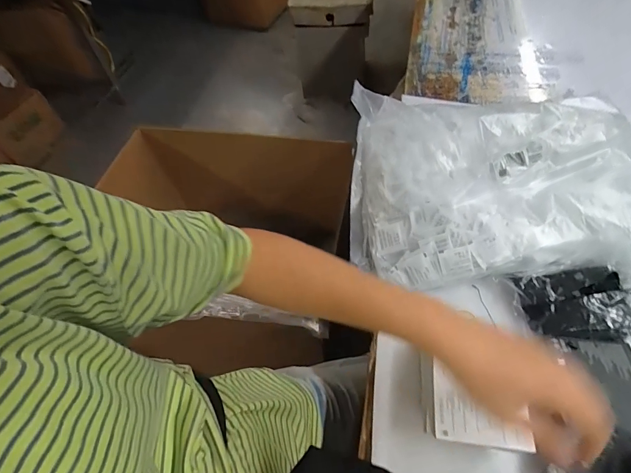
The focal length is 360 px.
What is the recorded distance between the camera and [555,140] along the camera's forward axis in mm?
554

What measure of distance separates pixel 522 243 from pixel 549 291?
6.5cm

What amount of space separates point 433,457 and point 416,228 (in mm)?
259

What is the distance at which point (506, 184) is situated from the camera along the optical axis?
1.598 feet

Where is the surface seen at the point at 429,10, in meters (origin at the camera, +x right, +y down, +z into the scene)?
(0.332, -0.653, 1.023)

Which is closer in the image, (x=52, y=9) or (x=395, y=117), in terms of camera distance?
(x=395, y=117)

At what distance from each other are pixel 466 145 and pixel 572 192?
0.516 ft

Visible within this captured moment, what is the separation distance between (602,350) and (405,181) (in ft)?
1.011

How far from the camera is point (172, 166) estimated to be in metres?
1.076

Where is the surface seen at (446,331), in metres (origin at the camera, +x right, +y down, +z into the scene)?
(0.100, 0.072, 0.267)

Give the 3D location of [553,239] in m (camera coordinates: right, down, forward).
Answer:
(0.297, 0.003, 0.433)

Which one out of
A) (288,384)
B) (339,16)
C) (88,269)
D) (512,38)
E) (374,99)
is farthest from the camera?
(339,16)

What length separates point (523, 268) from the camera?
0.451 metres

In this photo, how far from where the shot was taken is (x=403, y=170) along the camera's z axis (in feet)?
1.702

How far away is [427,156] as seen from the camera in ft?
1.697

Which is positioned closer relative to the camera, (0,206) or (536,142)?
(0,206)

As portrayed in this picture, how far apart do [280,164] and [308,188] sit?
0.106m

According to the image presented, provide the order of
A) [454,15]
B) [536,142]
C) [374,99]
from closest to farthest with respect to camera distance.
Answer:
[536,142], [374,99], [454,15]

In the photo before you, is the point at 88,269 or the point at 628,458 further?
the point at 628,458

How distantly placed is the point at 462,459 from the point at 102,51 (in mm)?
2568

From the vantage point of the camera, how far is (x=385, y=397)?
0.406 metres

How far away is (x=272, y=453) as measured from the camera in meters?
0.375

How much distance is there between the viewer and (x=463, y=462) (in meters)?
0.365
